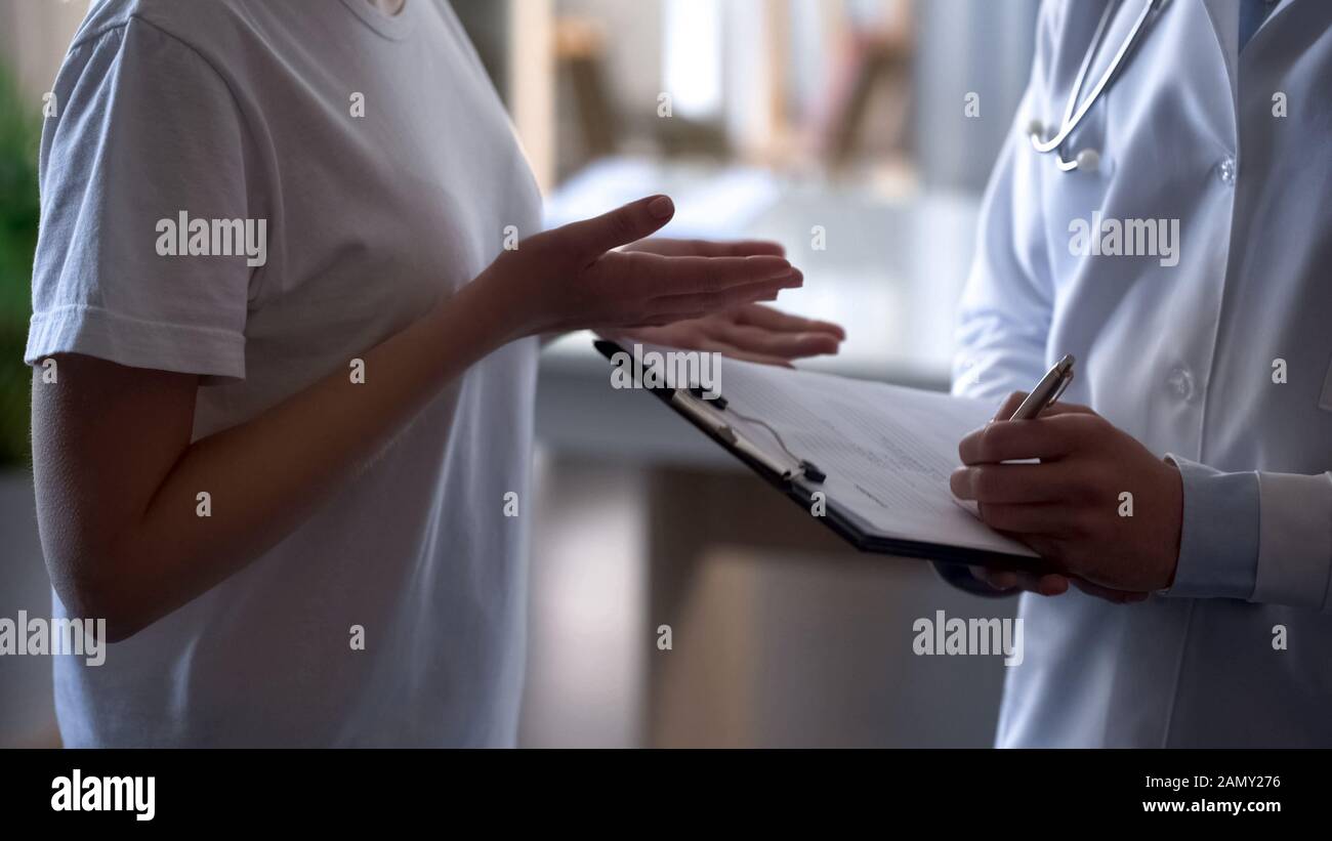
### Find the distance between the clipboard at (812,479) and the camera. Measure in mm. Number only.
927

